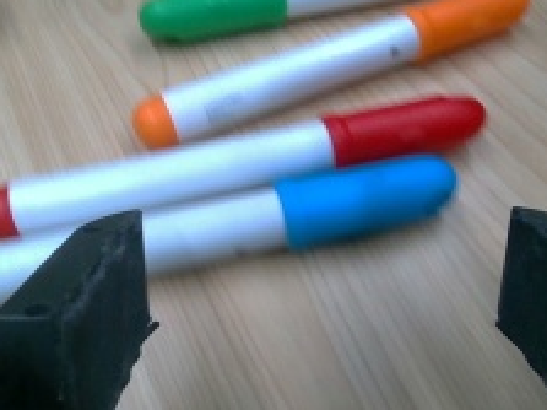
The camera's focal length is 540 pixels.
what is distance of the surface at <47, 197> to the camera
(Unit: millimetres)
~133 mm
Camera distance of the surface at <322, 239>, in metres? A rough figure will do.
~0.13 m
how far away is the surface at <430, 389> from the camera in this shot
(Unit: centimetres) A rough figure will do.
~12 cm
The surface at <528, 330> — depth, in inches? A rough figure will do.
~3 in
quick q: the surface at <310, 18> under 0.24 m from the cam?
yes
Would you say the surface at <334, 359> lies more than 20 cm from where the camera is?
no
